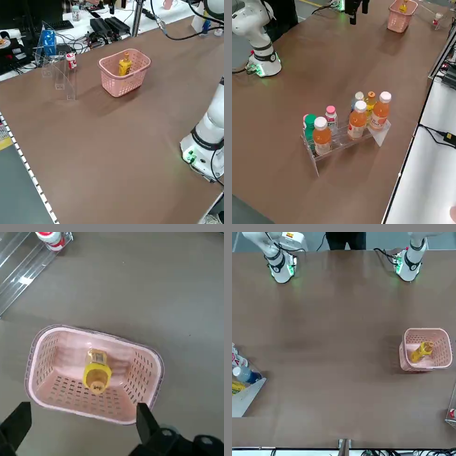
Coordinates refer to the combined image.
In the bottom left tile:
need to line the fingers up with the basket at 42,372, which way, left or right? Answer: Left
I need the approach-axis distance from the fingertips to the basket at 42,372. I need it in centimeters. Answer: 29.8 cm
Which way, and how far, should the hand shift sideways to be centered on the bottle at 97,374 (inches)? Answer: Right: 0.4 in
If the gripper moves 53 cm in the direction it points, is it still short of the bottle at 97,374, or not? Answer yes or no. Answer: No
